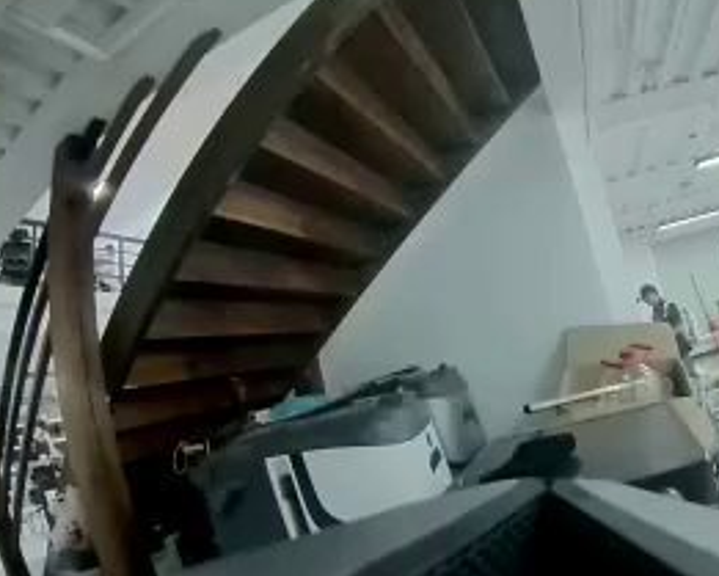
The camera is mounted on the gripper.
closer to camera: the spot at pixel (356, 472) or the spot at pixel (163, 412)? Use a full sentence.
Measured from the camera, the closer of the spot at pixel (356, 472) and the spot at pixel (163, 412) is the spot at pixel (356, 472).
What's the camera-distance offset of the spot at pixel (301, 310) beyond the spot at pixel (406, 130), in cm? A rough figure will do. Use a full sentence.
How much farther the spot at pixel (301, 310) is than the spot at pixel (406, 130) from the camera: 53 centimetres.
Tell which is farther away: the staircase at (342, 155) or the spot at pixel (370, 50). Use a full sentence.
Given the staircase at (342, 155) and the spot at pixel (370, 50), the farther one from the lens is the staircase at (342, 155).
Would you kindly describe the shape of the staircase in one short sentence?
The staircase is curved, sweeping upwards in an arc.
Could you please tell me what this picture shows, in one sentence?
The picture shows the underside of a curved wooden staircase in a white-walled indoor space, with assorted items and an open cardboard box beneath it and a person in the background on the right.
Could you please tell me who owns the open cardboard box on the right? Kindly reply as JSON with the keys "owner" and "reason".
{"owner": null, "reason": "The photo does not show who owns the box, so I can't tell."}
